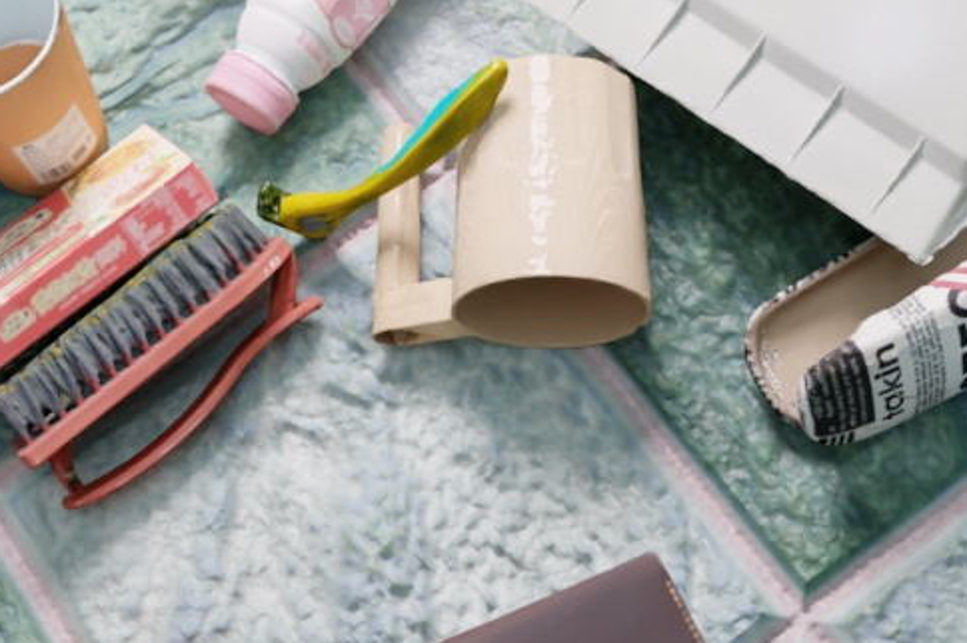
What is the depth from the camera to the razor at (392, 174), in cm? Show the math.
Opposite edges: (258, 215), (507, 81)
Real size parallel to the image plane ≈ 12.1 cm
Size in the image = √((507 − 258)² + (215 − 81)²) = 283 px
Focal length ≈ 1830 px
Distance = focal length × real size / size in the image = 1830 × 12.1 / 283 = 78.2 cm
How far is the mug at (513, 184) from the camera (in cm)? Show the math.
Opposite edges: (520, 57), (519, 347)
Real size parallel to the image plane ≈ 12.5 cm
Size in the image = √((520 − 519)² + (347 − 57)²) = 290 px
Distance = focal length × real size / size in the image = 1830 × 12.5 / 290 = 78.9 cm
